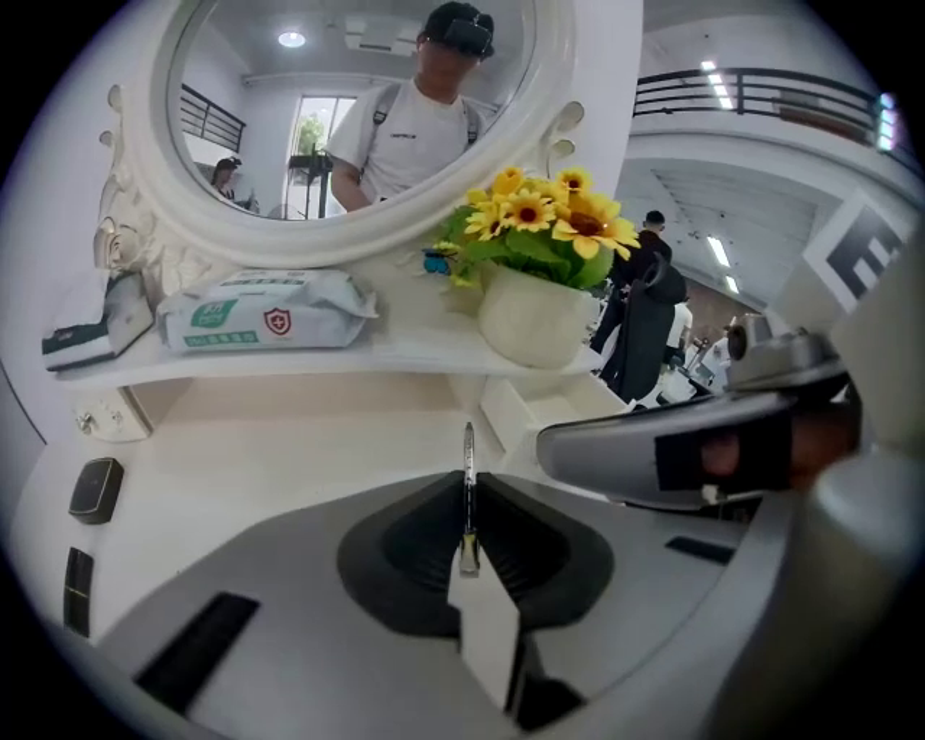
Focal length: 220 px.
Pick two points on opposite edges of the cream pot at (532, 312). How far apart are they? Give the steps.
Actual span ≈ 7.7 cm
Opposite edges: (519, 364), (543, 281)
Span in the image = √((543 − 519)² + (364 − 281)²) = 86 px
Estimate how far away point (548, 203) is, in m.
0.13
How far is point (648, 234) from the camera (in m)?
1.36
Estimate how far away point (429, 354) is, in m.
0.18
